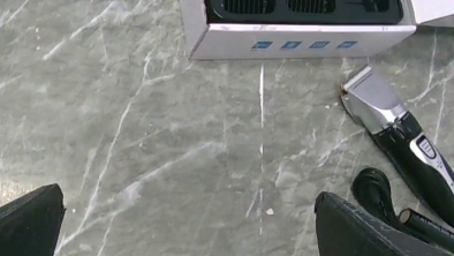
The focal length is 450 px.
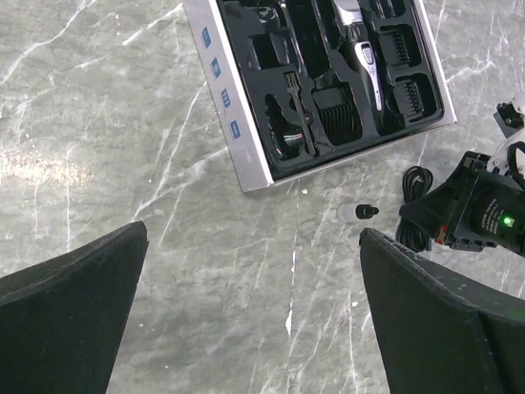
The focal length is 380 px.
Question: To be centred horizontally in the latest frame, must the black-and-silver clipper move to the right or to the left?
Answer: Left.

